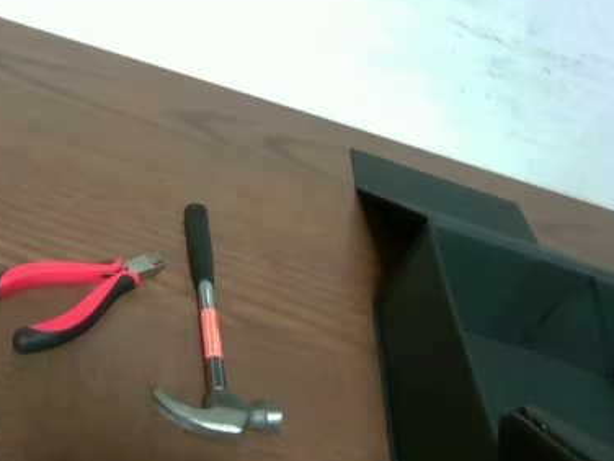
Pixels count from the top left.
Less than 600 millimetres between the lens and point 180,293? yes
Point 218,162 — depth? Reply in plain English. Approximately 465 millimetres.
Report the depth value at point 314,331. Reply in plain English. Around 347 millimetres.
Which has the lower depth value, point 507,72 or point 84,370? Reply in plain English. Point 84,370 is closest.
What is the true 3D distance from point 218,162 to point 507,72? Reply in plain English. roughly 337 millimetres
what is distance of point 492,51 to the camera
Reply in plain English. 584 millimetres or so.
